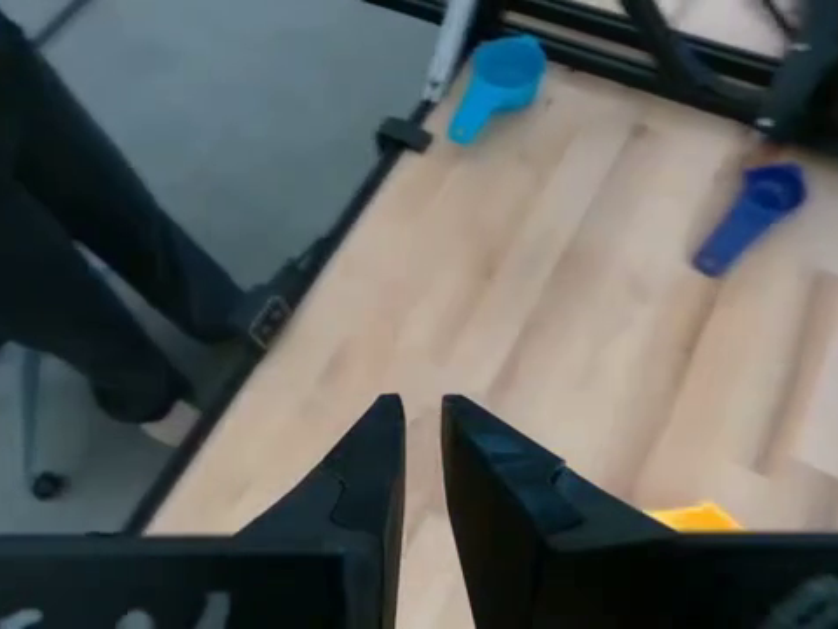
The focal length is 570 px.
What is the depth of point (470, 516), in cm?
8.6
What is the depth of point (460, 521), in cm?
9.2
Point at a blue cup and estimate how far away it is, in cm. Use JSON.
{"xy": [508, 60], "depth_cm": 59.5}
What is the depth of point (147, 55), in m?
1.75
